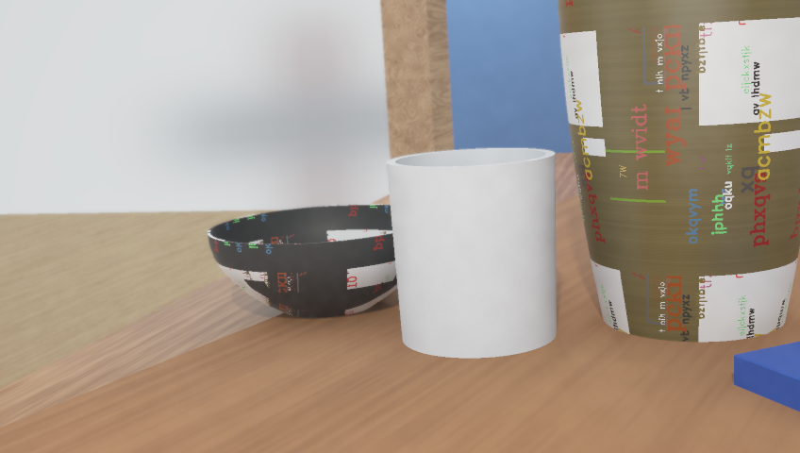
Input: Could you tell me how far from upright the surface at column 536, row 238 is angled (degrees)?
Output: 2
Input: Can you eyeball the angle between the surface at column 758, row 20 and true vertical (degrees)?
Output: 2
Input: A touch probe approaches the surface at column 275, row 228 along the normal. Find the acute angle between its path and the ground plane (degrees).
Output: 15
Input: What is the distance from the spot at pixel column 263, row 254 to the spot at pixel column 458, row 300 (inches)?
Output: 3.2
